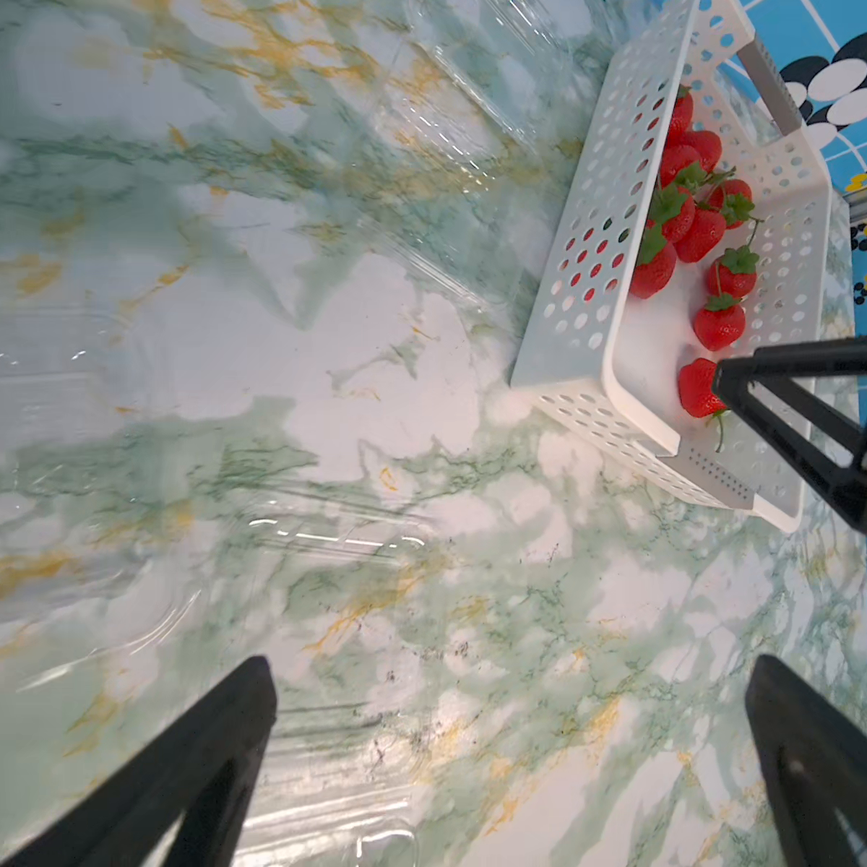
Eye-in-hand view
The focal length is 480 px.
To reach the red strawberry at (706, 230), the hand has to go right.
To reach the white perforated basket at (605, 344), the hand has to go right.
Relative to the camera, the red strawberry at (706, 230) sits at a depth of 37.5 centimetres.
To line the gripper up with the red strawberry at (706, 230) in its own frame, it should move 15.8 centimetres to the right and 3.3 centimetres up.
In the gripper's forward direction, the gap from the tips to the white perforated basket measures 14.6 centimetres.
